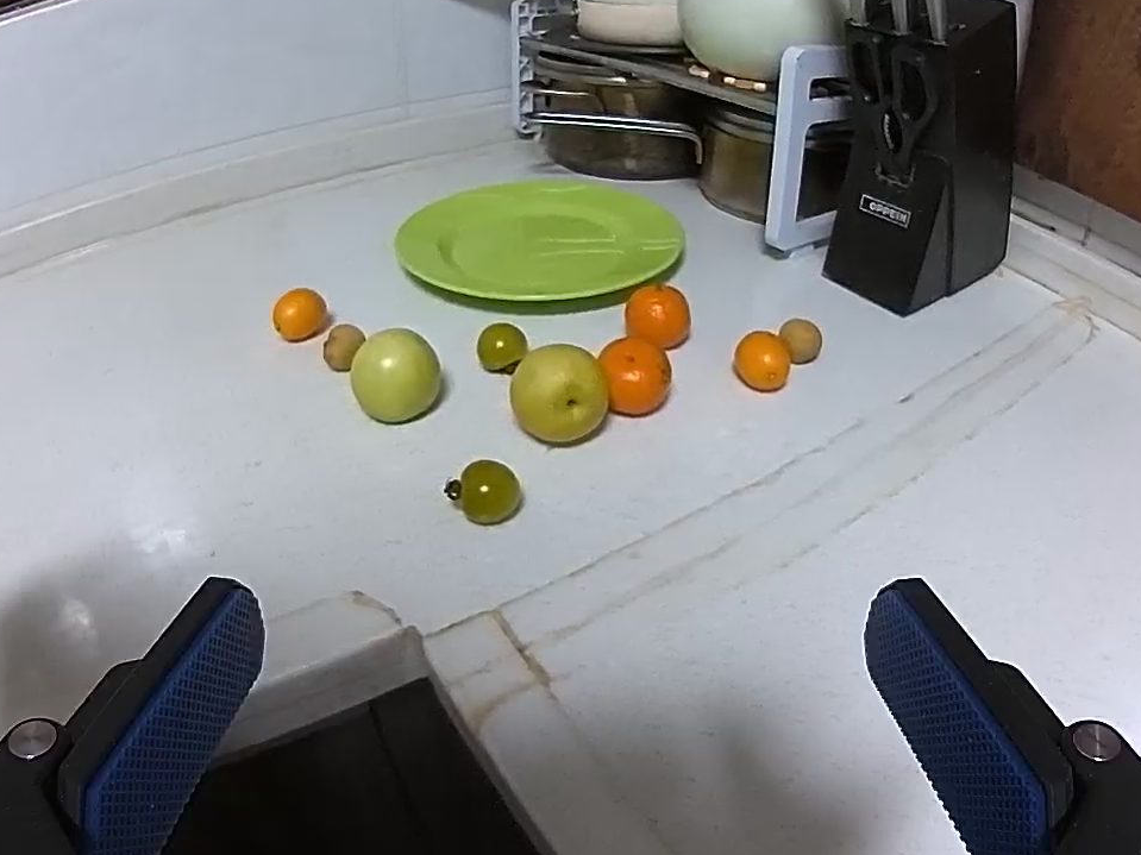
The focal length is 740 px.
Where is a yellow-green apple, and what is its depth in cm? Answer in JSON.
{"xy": [558, 391], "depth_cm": 35.6}
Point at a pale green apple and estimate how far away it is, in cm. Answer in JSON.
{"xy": [395, 373], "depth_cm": 37.6}
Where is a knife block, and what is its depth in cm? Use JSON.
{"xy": [919, 165], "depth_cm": 45.1}
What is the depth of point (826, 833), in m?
0.20
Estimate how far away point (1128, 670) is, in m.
0.23
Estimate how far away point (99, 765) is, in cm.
6.0
